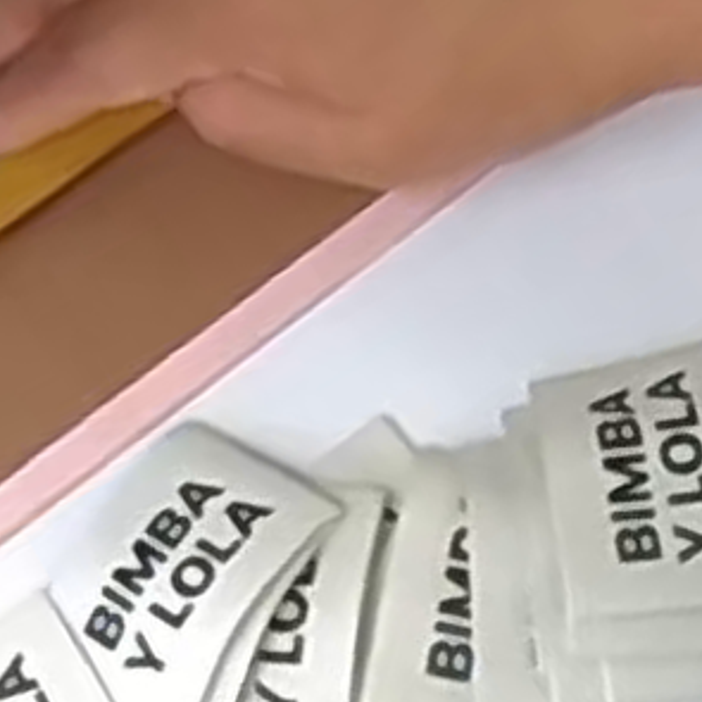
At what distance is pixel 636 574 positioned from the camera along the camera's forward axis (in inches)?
12.08

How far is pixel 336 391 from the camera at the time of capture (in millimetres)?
341

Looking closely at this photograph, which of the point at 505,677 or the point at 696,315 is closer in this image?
the point at 505,677

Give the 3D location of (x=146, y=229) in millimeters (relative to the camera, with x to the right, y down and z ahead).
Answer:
(-42, -25, 352)

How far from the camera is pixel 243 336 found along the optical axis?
0.35 meters

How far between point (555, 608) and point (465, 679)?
2.1 centimetres

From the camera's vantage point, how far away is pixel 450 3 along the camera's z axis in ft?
1.00

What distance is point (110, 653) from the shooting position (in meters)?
0.32

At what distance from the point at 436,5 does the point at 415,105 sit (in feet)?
0.06

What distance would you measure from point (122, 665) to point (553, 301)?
11.2cm

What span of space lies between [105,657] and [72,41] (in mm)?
118

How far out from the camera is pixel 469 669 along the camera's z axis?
1.012ft

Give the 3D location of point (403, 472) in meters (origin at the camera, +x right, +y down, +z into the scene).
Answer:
(0.010, 0.024, 0.329)

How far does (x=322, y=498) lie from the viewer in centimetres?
32.4

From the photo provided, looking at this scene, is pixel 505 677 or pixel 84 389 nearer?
pixel 505 677

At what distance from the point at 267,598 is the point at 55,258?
3.50 inches

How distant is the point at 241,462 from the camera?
331mm

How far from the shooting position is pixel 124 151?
35.6 centimetres

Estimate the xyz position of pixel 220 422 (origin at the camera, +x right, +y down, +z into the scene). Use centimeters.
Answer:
(-2.6, 1.5, 34.0)

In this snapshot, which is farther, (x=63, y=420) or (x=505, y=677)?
(x=63, y=420)

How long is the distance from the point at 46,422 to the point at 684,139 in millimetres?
143
